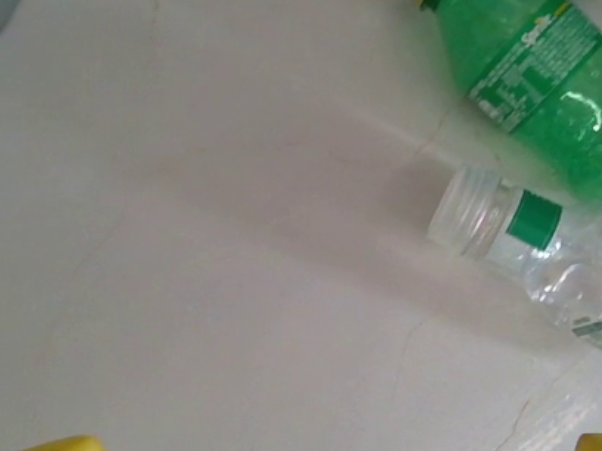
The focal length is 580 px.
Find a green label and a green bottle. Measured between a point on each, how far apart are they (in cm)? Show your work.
Green label: pixel (559, 37), depth ≈ 24.9 cm
Green bottle: pixel (530, 59), depth ≈ 25.1 cm
Difference across the image ≈ 1.5 cm
Depth difference = 25.1 − 24.9 = 0.2 cm
Straight-line distance = √(difference across the image² + depth difference²) = √(1.5² + 0.2²) = 1.5 cm
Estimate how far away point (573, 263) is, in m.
0.244
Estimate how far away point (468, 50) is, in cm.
26.9
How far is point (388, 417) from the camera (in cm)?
26.4
